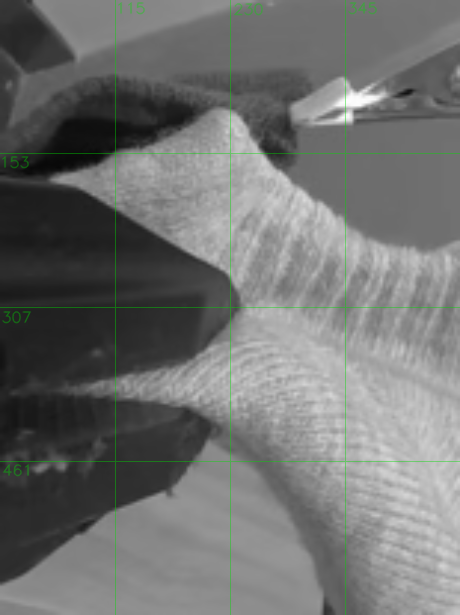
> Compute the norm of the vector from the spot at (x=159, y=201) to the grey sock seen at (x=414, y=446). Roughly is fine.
43mm
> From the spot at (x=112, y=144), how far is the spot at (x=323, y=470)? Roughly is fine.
64mm
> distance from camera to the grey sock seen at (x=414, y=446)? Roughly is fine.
95mm
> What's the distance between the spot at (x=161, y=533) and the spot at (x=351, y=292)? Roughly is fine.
368mm
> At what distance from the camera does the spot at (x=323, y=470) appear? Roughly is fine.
87mm
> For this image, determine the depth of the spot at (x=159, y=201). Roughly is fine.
104mm
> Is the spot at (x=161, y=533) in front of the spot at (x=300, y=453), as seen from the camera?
No
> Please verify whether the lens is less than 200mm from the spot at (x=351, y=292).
Yes
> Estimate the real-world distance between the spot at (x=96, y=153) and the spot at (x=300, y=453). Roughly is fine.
61mm
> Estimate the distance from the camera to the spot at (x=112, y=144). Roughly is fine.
126mm
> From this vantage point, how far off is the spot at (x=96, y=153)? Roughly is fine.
125mm
